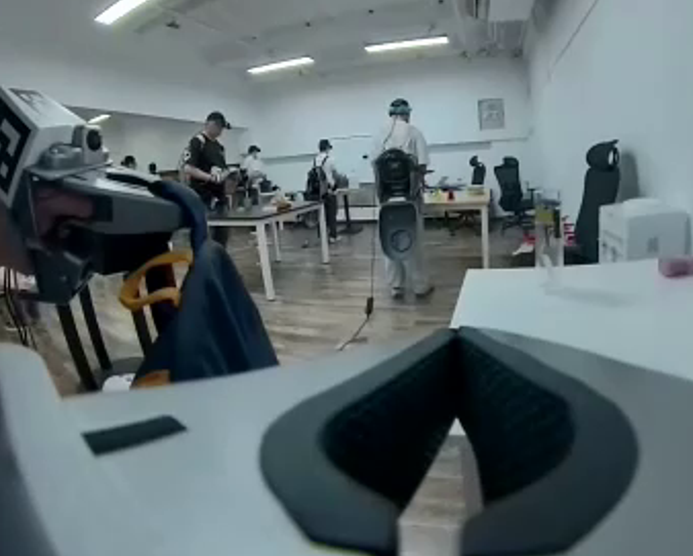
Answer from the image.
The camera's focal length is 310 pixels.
what depth is the surface at 368,107 at
Use m.
=> It's 4.56 metres away.
The surface at 517,177 vs the surface at 281,144: is the first one nearer the camera? True or false?
=> True.
Now determine: the surface at 683,191 or the surface at 575,122, which is farther from the camera?
=> I think the surface at 575,122.
what depth is the surface at 339,259 at
Use m.
=> 3.87 metres or so.
Report the depth value at the surface at 425,236. Use m.
=> 4.39 metres from the camera.
Kindly provide the distance between the surface at 281,144 and the surface at 575,122. Use m.
=> Best guess: 4.81 metres.
